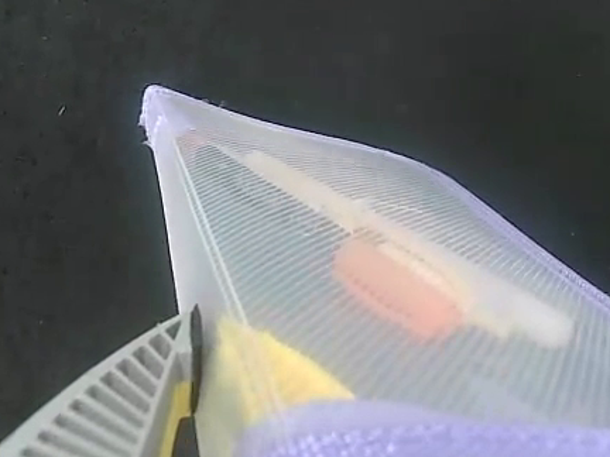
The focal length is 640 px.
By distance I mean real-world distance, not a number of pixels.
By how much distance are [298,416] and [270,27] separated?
0.773 ft

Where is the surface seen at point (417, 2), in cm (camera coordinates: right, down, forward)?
(5.4, -10.9, 31.2)

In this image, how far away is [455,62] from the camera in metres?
0.315

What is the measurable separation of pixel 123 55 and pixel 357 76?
108mm

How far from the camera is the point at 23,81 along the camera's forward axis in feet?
0.898

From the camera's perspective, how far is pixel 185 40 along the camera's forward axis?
0.948 feet

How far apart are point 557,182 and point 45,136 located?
0.242m

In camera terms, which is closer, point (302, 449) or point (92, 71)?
point (302, 449)

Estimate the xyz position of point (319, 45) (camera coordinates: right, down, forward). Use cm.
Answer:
(0.7, -8.6, 30.1)

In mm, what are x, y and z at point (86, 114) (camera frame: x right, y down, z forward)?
(-96, -50, 279)

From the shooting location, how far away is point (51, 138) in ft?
0.904

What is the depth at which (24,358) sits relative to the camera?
0.270 metres

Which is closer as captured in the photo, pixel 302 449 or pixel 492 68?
pixel 302 449

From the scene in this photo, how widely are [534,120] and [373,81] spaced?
8.3 centimetres

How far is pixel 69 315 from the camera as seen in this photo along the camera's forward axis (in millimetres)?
275

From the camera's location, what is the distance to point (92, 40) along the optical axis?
0.280m

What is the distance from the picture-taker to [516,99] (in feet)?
1.051

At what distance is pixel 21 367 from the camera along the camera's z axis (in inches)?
10.63

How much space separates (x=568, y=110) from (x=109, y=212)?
0.227m

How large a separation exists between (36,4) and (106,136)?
0.064 metres

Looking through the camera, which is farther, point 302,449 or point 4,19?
point 4,19
